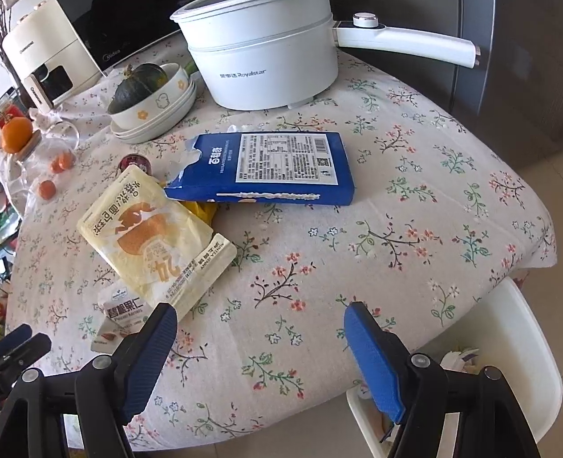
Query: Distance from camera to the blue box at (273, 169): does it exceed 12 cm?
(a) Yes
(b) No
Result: a
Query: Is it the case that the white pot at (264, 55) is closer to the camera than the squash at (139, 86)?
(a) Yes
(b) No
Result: a
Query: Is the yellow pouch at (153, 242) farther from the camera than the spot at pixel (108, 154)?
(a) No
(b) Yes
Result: a
